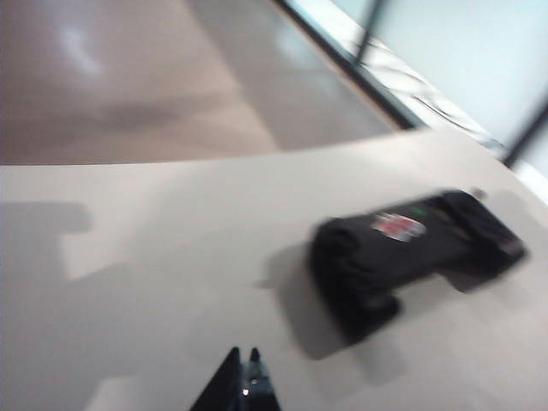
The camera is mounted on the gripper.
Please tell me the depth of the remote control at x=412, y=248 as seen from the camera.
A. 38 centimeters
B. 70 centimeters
A.
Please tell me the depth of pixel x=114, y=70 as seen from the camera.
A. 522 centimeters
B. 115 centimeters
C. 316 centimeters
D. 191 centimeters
D.
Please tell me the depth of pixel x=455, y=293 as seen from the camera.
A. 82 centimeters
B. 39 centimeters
B.
